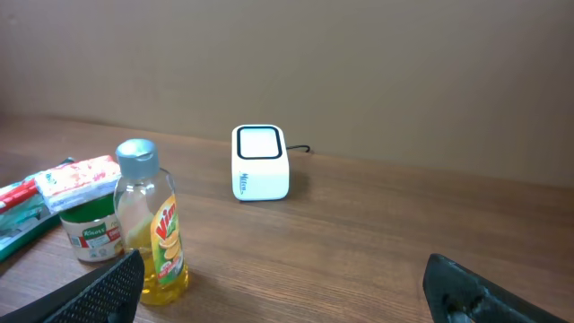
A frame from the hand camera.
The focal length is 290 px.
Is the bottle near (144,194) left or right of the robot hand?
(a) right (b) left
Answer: b
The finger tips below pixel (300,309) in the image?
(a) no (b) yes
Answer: a
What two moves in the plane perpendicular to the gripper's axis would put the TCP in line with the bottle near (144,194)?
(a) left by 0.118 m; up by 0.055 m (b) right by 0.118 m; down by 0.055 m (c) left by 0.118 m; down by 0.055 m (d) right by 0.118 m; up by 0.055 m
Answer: c
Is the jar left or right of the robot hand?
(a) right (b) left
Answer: b
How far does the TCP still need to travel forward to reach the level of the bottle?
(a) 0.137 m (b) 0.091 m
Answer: a
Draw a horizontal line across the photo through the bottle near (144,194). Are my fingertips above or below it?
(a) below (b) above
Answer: a
